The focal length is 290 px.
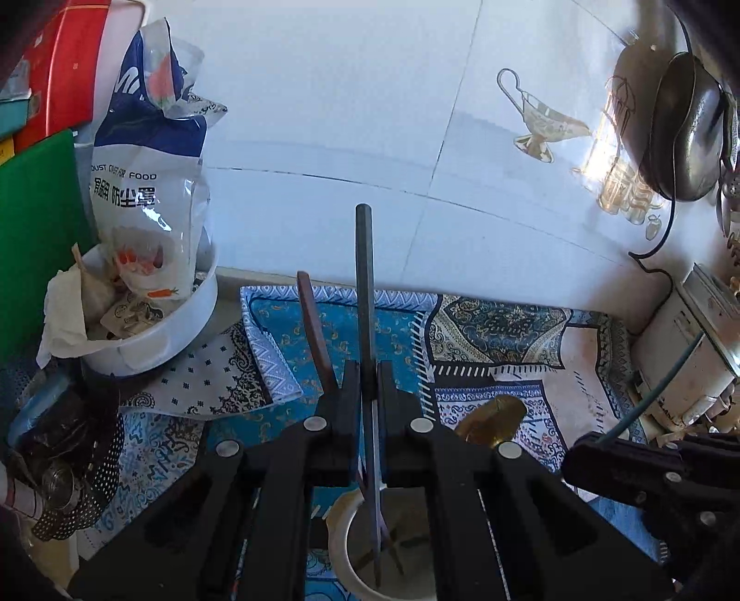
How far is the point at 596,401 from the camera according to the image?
321mm

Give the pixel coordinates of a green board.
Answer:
(37, 240)

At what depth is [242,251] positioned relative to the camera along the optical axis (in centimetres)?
30.5

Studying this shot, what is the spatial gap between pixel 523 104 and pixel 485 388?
32.0cm

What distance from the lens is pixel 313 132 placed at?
227 millimetres

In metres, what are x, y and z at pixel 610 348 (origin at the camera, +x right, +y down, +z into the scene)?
(0.426, 0.090, 0.365)

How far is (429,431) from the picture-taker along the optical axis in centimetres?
7.5

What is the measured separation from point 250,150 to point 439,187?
0.627 ft

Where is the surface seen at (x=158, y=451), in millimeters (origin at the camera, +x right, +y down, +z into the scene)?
(-193, 141, 175)

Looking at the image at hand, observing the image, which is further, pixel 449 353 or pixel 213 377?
pixel 449 353

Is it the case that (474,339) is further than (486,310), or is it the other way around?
(474,339)

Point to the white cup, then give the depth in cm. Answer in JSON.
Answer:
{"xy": [339, 531], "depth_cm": 11.0}

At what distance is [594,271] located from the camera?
0.326 meters

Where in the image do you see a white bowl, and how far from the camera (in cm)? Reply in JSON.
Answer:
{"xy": [151, 342], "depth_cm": 16.1}

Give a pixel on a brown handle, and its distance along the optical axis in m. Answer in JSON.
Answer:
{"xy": [311, 323], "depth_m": 0.131}

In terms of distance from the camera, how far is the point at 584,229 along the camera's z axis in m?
0.284

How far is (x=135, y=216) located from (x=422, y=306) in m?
0.308

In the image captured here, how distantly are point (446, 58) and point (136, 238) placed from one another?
0.294m

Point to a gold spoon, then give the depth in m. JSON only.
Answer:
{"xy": [492, 419], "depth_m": 0.125}

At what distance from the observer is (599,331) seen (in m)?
0.386

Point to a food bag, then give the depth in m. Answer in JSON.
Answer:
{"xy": [147, 185], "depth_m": 0.138}

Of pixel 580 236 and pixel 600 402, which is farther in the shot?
pixel 600 402

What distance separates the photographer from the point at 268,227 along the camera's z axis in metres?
0.288
